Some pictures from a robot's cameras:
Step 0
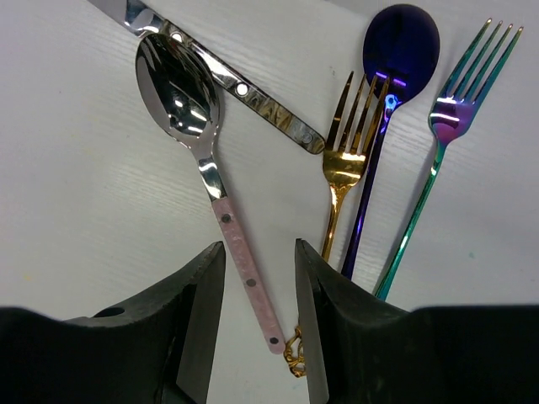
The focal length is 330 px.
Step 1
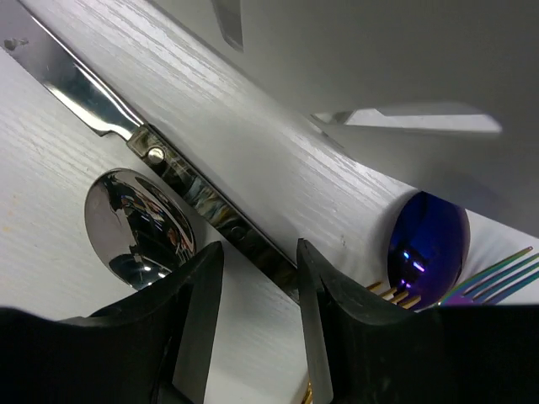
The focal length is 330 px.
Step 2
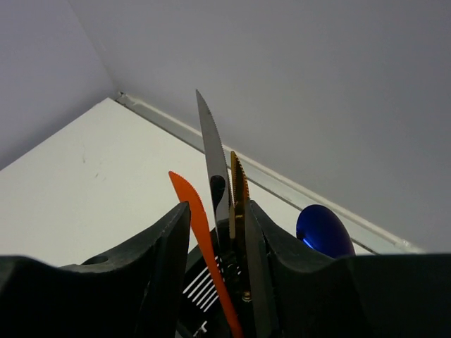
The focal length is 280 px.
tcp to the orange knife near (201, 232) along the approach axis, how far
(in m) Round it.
0.01 m

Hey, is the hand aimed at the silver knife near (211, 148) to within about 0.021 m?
Yep

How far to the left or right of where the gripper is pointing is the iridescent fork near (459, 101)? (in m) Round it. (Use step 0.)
0.11 m to the right

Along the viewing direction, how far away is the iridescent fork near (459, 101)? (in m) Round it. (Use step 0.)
0.18 m

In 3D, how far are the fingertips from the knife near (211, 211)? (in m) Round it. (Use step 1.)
0.03 m

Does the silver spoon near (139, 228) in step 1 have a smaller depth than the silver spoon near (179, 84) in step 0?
Yep

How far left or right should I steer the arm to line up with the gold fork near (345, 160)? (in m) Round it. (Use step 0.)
0.05 m to the right

